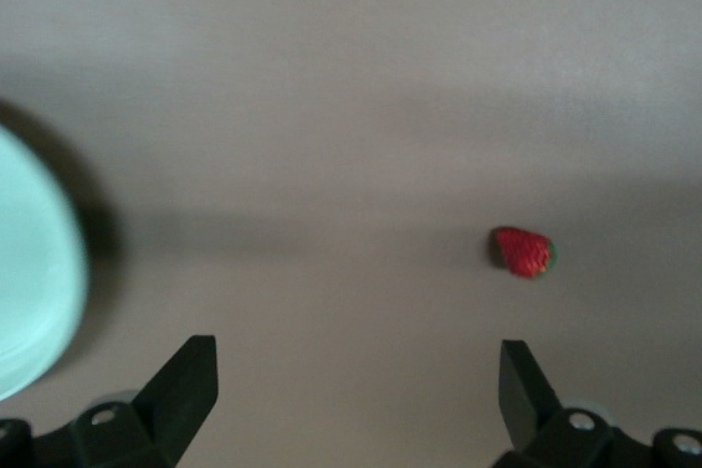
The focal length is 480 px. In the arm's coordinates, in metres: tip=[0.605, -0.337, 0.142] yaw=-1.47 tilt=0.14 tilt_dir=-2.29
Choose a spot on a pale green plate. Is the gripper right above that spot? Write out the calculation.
Pale green plate: pixel (35, 245)
Spot straight below the gripper: (350, 237)
Gap right in the image ≈ -0.192 m
Gap up in the image ≈ 0.006 m
Image right, in the arm's axes = (cos(yaw), sin(yaw)) = (cos(-1.47), sin(-1.47)) = (0.101, -0.995)
Image up, in the arm's axes = (-sin(yaw), cos(yaw)) = (0.995, 0.101)
Move = gap right × image right + gap up × image up = -0.192 × (0.101, -0.995) + 0.006 × (0.995, 0.101) = (-0.013, 0.192) m
Goal = tip + move = (0.605, -0.337) + (-0.013, 0.192) = (0.592, -0.145) m
Length of the move = √((-0.013)² + 0.192²) = 0.192 m
Lined up (within 0.02 m)? 0.192 ≥ 0.02, so no
